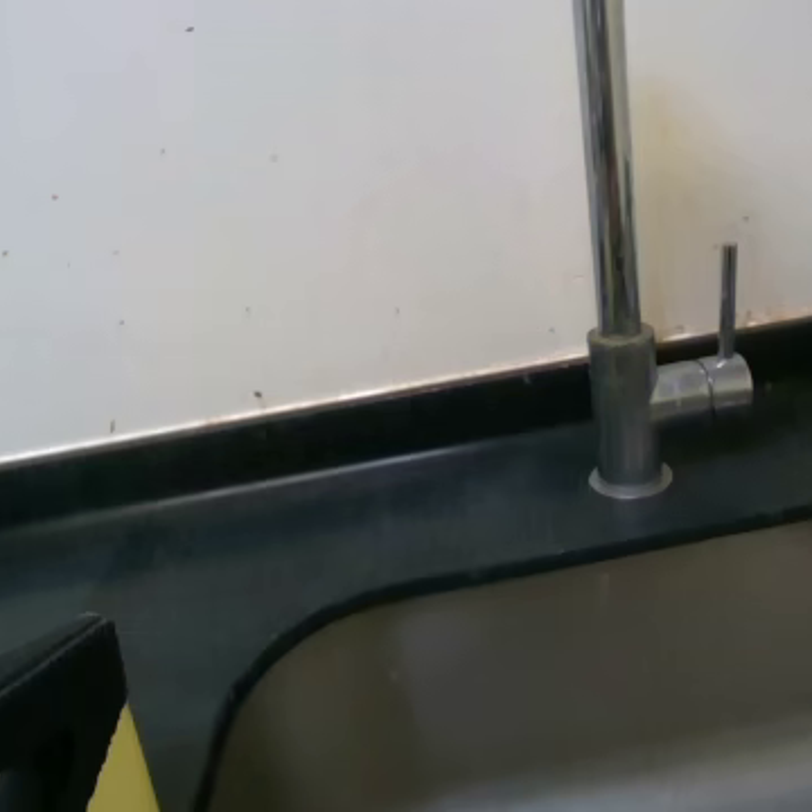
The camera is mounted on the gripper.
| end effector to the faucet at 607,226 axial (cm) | 33.0 |
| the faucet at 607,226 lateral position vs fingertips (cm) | right: 6.3 |
